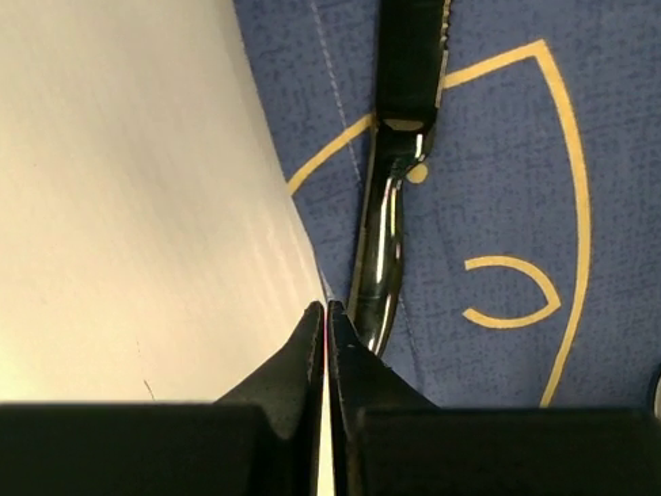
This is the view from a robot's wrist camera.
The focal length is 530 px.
<question>The surface at x=334, y=285 or the surface at x=439, y=6: which one is nearer the camera?</question>
<answer>surface at x=439, y=6</answer>
<question>Along the viewing direction, how far away is the surface at x=224, y=186 (centimeters)? Number only.</question>
<answer>17.4</answer>
<question>Please estimate how far the surface at x=477, y=355 lies from the surface at x=641, y=195. In centimeters, please. Number only.</question>
<answer>7.7</answer>
<question>How far does the camera sit from the surface at x=596, y=357 (centimeters)? Number only.</question>
<answer>19.5</answer>
<question>Judging from the image, how far is the surface at x=334, y=285 from the surface at x=439, y=6 (centimeters)? Number only.</question>
<answer>9.5</answer>
<question>Estimate the distance from the camera to the surface at x=477, y=355. In centimeters, please. Number only.</question>
<answer>19.5</answer>
<question>For the log: distance between the surface at x=596, y=357 and the surface at x=224, y=186 (centimeters)? Number only.</question>
<answer>14.8</answer>
